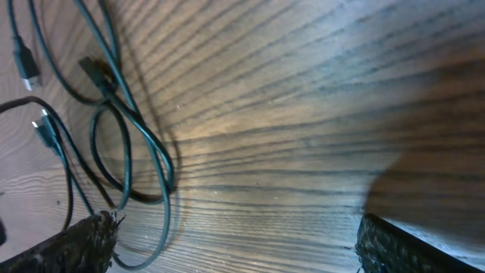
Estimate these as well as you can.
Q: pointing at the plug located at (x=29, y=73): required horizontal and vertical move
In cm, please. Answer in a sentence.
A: Lining the jaws up with the plug located at (x=29, y=73) requires a translation of 20.0 centimetres to the left and 2.9 centimetres up.
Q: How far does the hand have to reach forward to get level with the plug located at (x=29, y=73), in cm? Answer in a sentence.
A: The approach depth from the fingertips to the plug located at (x=29, y=73) is about 16.0 centimetres.
